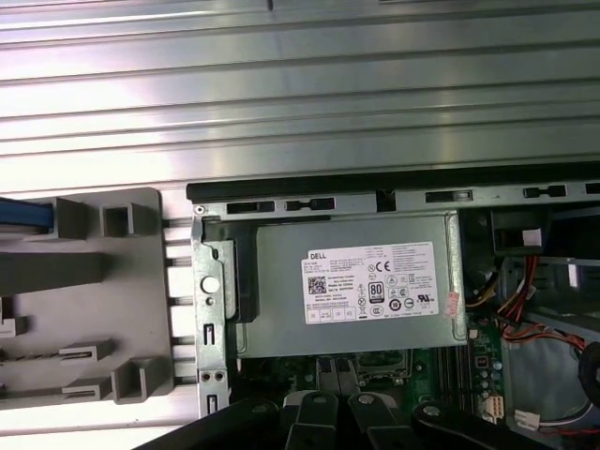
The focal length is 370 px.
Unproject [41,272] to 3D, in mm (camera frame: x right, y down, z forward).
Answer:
(-196, 33, 279)

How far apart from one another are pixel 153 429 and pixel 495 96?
0.483m

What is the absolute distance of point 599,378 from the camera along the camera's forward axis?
0.309 m

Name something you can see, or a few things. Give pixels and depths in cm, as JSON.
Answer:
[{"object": "fixture", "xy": [103, 281], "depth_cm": 36.9}, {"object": "disk", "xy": [19, 214], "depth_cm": 29.7}]

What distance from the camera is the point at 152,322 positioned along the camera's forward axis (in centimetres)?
36.7

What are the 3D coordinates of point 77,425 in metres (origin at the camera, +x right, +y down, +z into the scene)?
(-0.222, 0.196, 0.367)

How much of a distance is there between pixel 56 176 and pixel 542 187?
426 mm

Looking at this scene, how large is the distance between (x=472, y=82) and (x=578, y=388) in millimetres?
324

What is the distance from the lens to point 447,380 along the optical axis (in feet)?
1.141

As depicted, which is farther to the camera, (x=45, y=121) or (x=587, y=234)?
(x=45, y=121)

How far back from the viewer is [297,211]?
208mm

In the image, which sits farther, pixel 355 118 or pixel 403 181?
pixel 355 118

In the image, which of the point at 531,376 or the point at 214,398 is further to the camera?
the point at 531,376

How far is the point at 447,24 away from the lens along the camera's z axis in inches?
14.99

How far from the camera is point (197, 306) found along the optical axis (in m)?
0.200

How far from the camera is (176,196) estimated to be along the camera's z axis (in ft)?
1.237

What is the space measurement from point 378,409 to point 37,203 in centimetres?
34.1

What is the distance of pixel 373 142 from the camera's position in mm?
377
